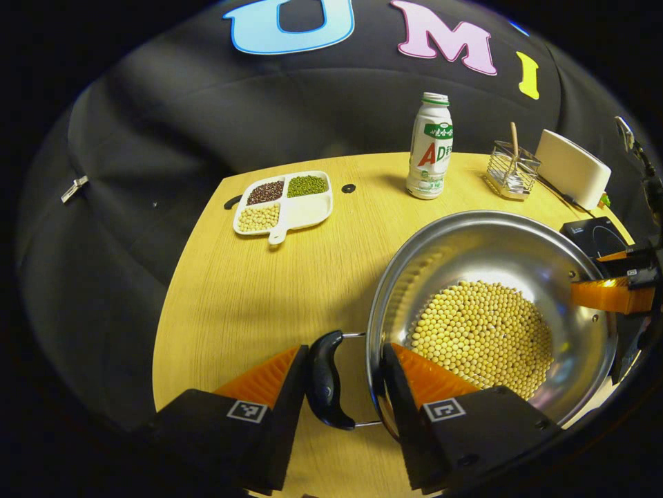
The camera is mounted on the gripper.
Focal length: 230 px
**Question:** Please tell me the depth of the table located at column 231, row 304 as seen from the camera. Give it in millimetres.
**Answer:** 233

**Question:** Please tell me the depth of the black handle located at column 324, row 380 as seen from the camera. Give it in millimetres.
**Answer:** 108

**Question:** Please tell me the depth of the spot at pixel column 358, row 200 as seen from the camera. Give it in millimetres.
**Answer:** 351

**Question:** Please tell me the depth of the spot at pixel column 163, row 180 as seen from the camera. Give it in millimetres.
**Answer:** 433

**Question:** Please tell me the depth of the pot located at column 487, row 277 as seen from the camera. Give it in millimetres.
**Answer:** 213

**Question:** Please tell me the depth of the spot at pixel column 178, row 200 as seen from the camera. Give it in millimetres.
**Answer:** 493

